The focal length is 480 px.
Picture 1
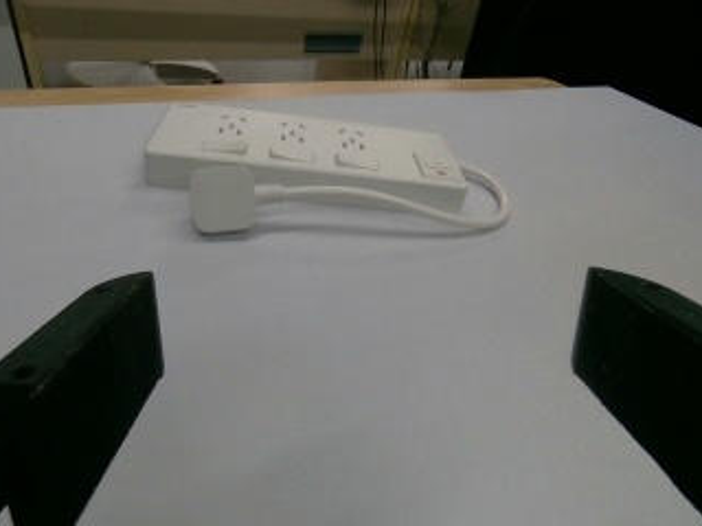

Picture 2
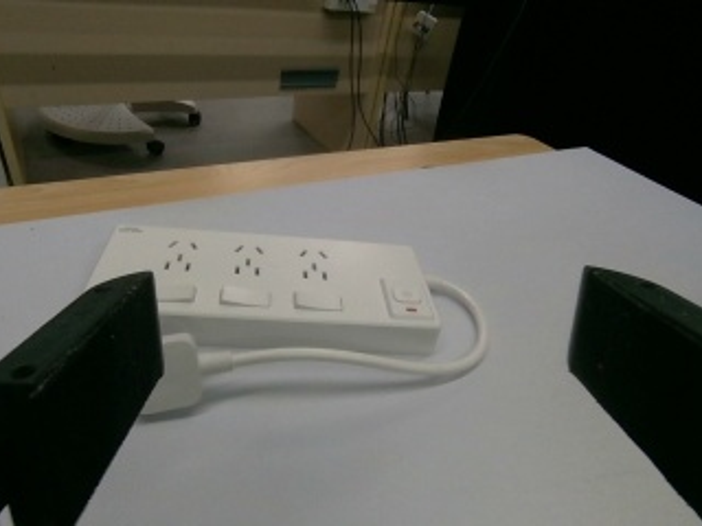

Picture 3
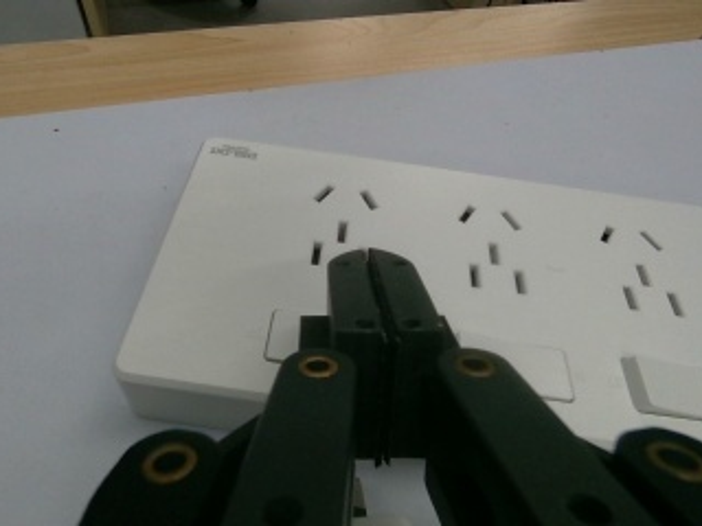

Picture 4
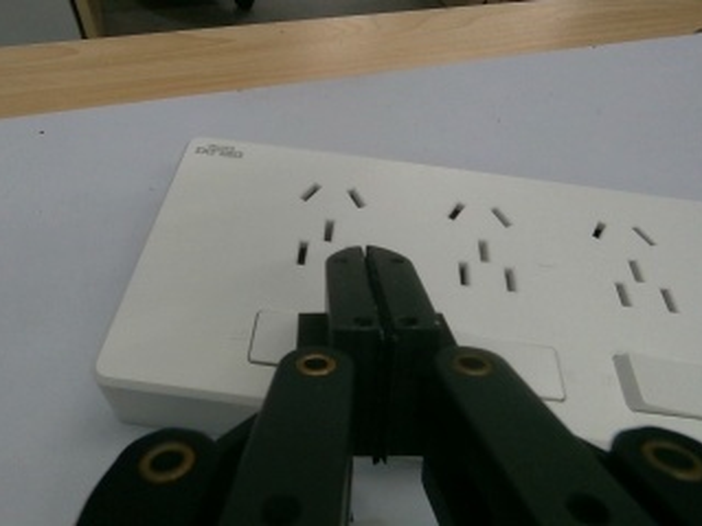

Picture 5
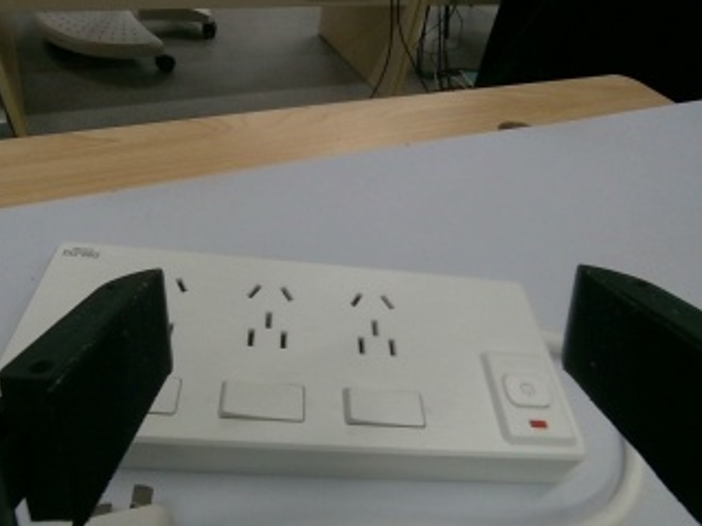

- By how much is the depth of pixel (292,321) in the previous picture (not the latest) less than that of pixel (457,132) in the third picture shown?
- 10.2 cm
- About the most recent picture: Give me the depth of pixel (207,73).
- 166.7 cm
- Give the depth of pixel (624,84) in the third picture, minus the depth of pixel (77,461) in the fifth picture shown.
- 19.4 cm
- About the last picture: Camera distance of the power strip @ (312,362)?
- 18.1 cm
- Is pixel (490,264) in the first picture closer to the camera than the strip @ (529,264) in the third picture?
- no
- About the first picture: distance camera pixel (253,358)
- 21.2 cm
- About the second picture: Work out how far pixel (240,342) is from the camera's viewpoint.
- 28.0 cm
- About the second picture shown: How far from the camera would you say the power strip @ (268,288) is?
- 29.4 cm
